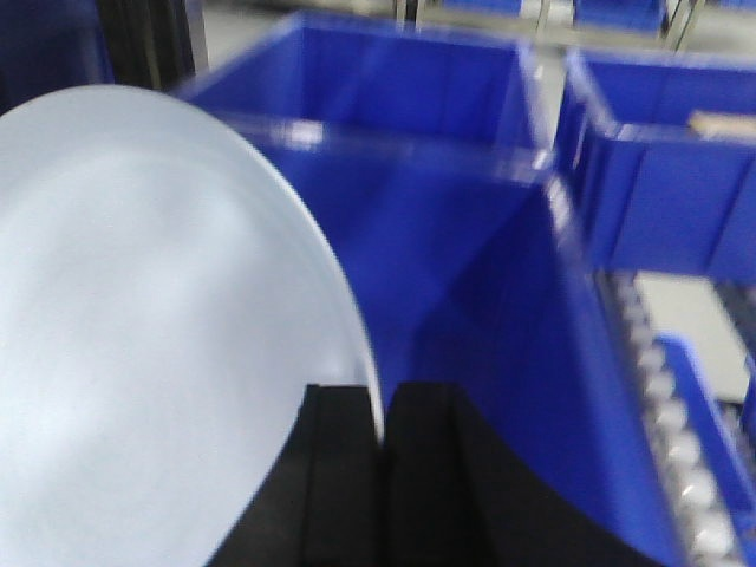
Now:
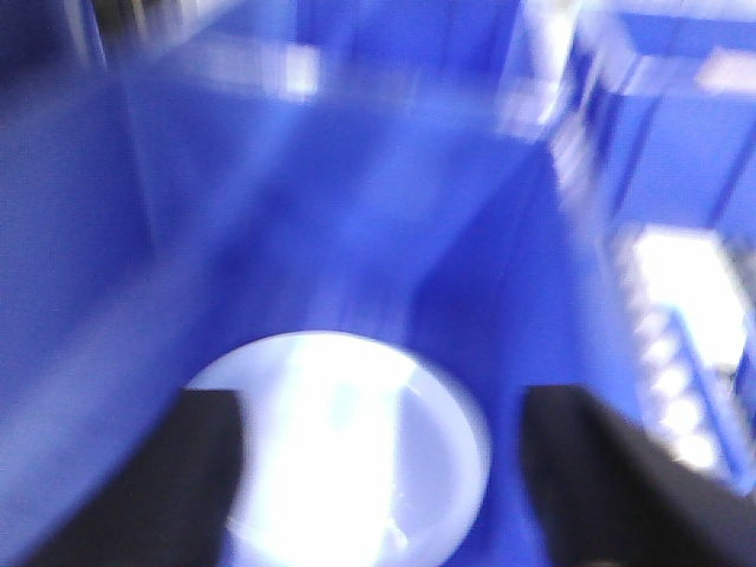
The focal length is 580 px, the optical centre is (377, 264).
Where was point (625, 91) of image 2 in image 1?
[617, 141]
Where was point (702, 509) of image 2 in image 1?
on the gripper
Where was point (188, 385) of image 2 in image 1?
hidden
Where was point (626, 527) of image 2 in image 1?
on the gripper
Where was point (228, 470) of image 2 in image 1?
on the gripper
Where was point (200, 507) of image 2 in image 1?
on the gripper
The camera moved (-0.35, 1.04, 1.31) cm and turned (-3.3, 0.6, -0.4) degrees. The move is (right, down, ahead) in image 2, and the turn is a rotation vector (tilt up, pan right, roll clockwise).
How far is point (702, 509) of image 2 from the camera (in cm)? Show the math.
Same point in image 1: it moves with the camera, so can't triangulate
Depth by eye ~ 7.0 cm
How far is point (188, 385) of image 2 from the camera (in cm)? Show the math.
Same point in image 1: hidden, so can't triangulate
Depth by eye ~ 40.1 cm
